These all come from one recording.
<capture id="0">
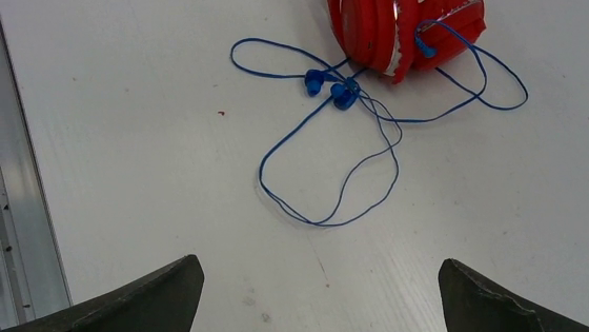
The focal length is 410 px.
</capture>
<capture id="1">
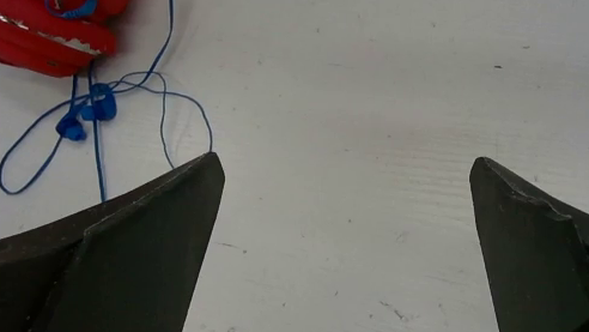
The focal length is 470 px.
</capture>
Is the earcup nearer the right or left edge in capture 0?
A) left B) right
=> B) right
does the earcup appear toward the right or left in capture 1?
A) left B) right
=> A) left
